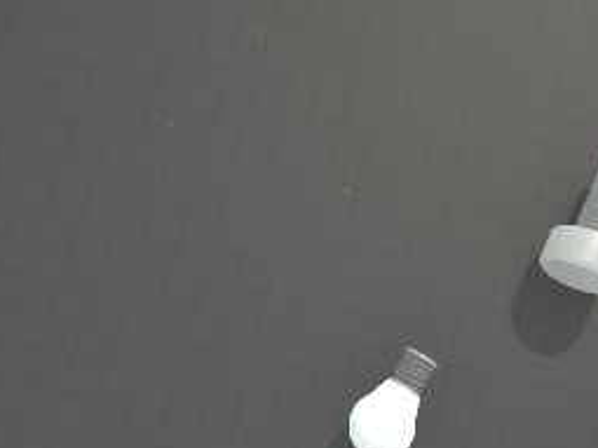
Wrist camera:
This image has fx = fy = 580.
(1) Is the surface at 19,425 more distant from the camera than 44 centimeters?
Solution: no
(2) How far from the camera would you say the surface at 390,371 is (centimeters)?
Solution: 27.1 centimeters
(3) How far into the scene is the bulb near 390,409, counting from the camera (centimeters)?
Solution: 24.1 centimeters
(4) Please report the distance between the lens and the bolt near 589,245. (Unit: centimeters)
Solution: 24.4 centimeters
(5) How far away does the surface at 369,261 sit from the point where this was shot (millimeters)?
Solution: 286 millimeters
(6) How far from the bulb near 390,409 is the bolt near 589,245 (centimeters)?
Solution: 11.5 centimeters
